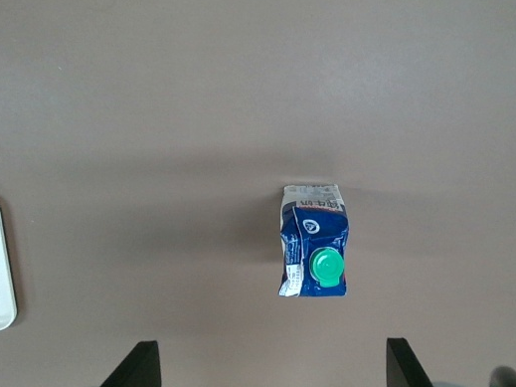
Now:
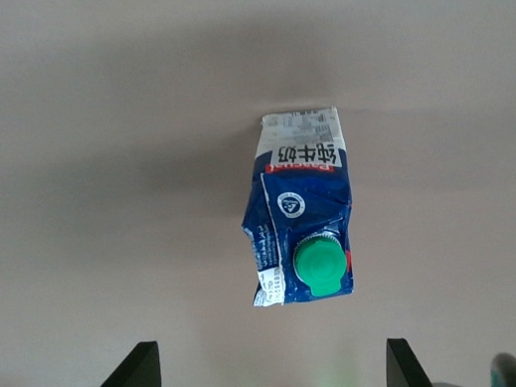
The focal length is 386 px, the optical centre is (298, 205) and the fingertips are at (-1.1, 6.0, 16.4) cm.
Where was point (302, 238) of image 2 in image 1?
[316, 247]
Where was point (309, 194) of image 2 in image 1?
[322, 222]
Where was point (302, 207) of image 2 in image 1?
[318, 228]
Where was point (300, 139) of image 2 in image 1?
[313, 198]
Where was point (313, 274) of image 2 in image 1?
[322, 270]
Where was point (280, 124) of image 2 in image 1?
[298, 191]
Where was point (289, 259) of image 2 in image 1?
[307, 259]
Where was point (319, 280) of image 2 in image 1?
[326, 275]
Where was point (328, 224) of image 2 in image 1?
[334, 240]
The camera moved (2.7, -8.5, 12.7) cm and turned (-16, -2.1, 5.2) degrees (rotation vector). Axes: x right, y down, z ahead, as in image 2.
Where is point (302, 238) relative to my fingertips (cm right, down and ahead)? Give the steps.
Same point in image 1: (316, 247)
Lens distortion: small
Corrected for the turn = (316, 247) rotated by (16, 2.1, -5.2) degrees = (329, 136)
Disparity in y = 136 - 238 = -102 px
Pixels from centre = 136 - 205 = -69 px
Depth = (focal length * move down - pixels from centre * move ahead) / disparity = (386 * (-8.5) - (-69) * 12.7) / (-102) = (-3281 - (-876.3)) / (-102) = -2404.7 / (-102) = 23.6 cm
Right of the camera = (x - centre x) * depth / focal length = (302 - 298) * 23.6 / 386 = 0.2 cm
Down from the camera = (y - centre y) * depth / focal length = (238 - 205) * 23.6 / 386 = 2.0 cm
From the fingertips = (right, down, depth) - fingertips = (0.2, 2.0, 23.6) - (-1.1, 6.0, 16.4) = (1.3, -4.0, 7.2) cm
Between the fingers? no
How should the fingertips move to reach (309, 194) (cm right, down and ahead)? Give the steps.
Same point in image 1: (322, 222)
Lens distortion: small
Corrected for the turn = (322, 222) rotated by (16, 2.1, -5.2) degrees = (334, 109)
Disparity in y = 109 - 194 = -85 px
Pixels from centre = 109 - 205 = -96 px
Depth = (focal length * move down - pixels from centre * move ahead) / disparity = (386 * (-8.5) - (-96) * 12.7) / (-85) = (-3281 - (-1219.2)) / (-85) = -2061.8 / (-85) = 24.3 cm
Right of the camera = (x - centre x) * depth / focal length = (309 - 298) * 24.3 / 386 = 0.7 cm
Down from the camera = (y - centre y) * depth / focal length = (194 - 205) * 24.3 / 386 = -0.7 cm
From the fingertips = (right, down, depth) - fingertips = (0.7, -0.7, 24.3) - (-1.1, 6.0, 16.4) = (1.8, -6.7, 7.9) cm
Between the fingers? no
